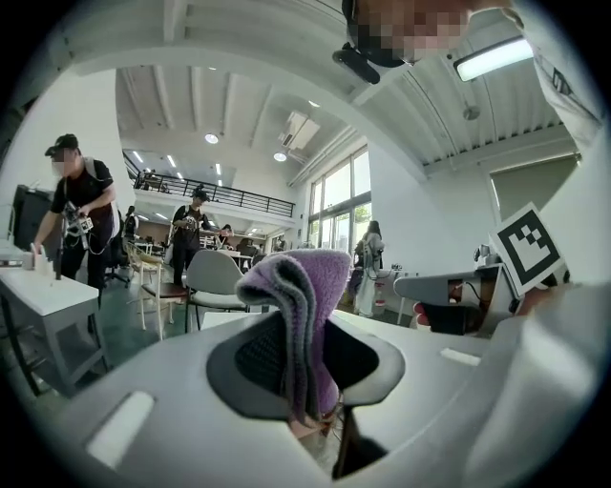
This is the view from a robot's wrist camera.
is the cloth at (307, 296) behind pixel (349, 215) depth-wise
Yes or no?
No.

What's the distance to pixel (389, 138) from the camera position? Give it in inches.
58.2 in.

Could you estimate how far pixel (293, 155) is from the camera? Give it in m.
5.616 m.

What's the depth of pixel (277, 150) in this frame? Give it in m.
5.581 m.

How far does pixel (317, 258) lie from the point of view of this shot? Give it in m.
0.092 m.

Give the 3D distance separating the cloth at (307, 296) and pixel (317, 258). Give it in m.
0.025 m.

